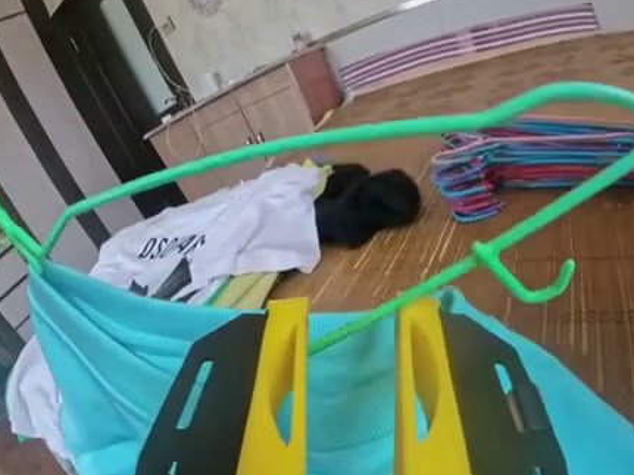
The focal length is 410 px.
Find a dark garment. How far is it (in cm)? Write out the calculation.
Position in the image: (355, 206)
Opposite edges: (315, 206), (419, 206)
Size in the image = 419 - 315 = 104 px
Real size ≈ 19.0 cm
Depth = focal length × real size / size in the image = 410 × 19.0 / 104 = 74.9 cm
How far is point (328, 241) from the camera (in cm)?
74.1
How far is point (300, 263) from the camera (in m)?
0.680
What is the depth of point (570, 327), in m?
0.378
